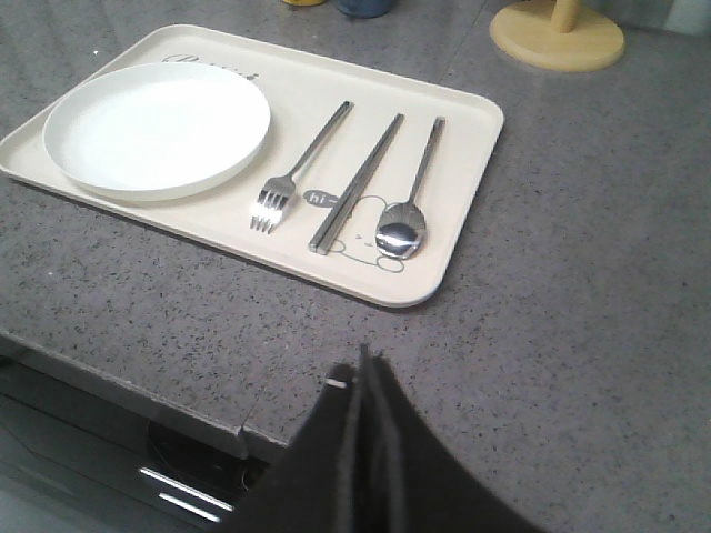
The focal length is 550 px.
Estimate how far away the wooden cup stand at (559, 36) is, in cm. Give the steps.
True size ~ 14.5 cm
Edges: (491, 36), (623, 36)
Apparent size = 623 - 491 = 132 px
Distance from the camera = focal length * true size / apparent size = 550 * 14.5 / 132 = 60.4 cm
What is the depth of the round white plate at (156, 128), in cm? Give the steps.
True size ~ 18.2 cm
Edges: (43, 132), (267, 132)
Apparent size = 267 - 43 = 224 px
Distance from the camera = focal length * true size / apparent size = 550 * 18.2 / 224 = 44.7 cm
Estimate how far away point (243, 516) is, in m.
0.065
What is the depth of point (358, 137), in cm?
49.5
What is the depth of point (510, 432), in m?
0.316
